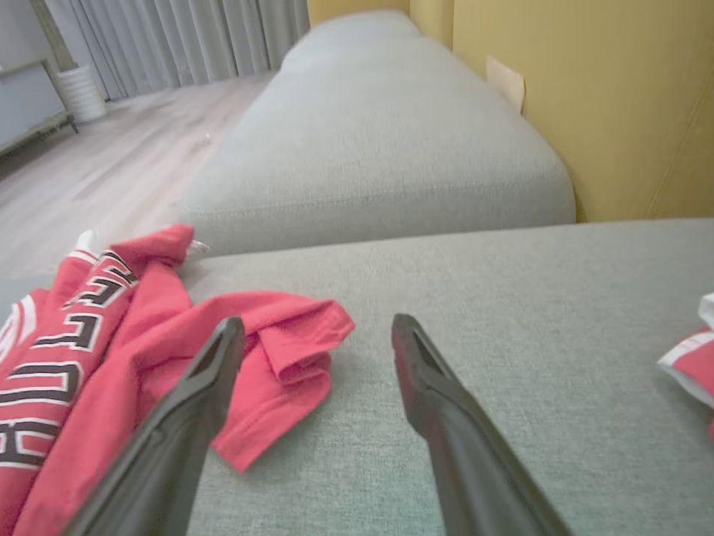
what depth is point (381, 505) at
Point (381, 505) appears at a camera distance of 146 mm.
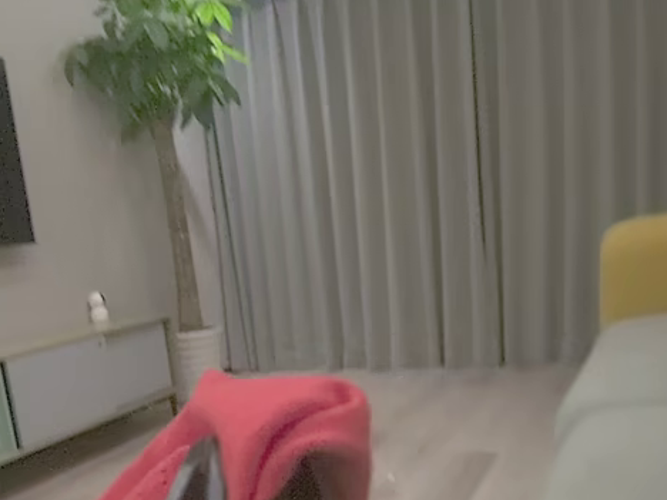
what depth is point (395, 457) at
Point (395, 457) appears at a camera distance of 2307 mm.
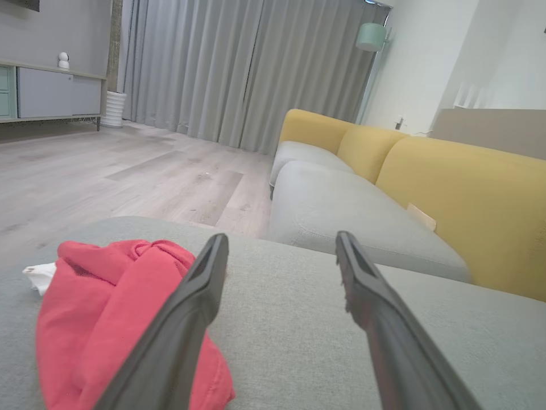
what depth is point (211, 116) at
Point (211, 116) appears at a camera distance of 3789 mm.
